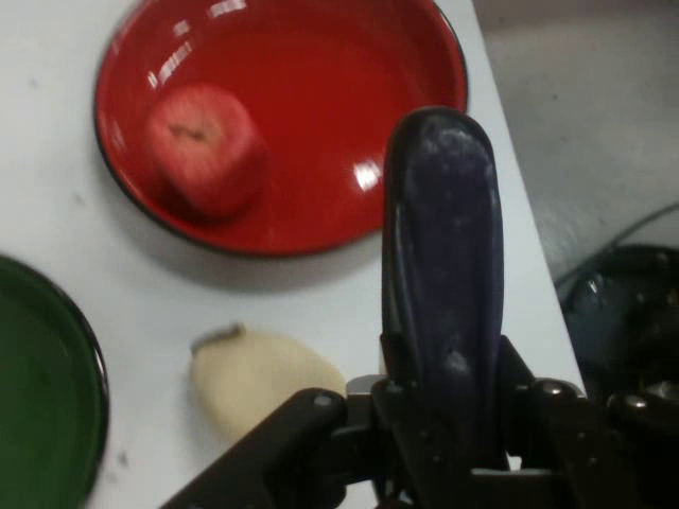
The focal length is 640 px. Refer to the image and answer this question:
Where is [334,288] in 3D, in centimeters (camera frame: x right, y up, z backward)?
(-0.4, -2.3, -41.2)

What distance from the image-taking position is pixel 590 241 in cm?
105.5

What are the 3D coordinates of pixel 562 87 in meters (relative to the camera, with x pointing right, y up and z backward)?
(0.396, 0.297, -1.152)

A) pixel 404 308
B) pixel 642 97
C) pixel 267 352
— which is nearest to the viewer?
pixel 404 308

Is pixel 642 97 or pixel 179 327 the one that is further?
pixel 642 97

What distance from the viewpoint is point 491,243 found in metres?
0.16

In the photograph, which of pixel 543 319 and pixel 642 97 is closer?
pixel 543 319

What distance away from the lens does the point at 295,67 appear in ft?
1.51

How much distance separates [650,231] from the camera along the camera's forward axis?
106.3 centimetres

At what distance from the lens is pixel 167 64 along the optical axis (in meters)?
0.45

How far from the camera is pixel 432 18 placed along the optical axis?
0.44 metres

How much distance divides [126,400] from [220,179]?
0.475 ft

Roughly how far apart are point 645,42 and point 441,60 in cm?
93.2

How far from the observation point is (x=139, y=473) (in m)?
0.38

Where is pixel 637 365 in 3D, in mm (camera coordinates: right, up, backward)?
(403, -152, -880)

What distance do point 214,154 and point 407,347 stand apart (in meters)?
0.25

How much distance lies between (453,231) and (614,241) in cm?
98.8

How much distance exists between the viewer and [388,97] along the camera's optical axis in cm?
45.3

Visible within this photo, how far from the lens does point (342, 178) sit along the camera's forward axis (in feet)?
1.42

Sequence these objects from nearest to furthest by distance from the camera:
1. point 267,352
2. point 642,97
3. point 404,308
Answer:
1. point 404,308
2. point 267,352
3. point 642,97

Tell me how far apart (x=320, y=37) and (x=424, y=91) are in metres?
0.09

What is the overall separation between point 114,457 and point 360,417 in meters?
0.29
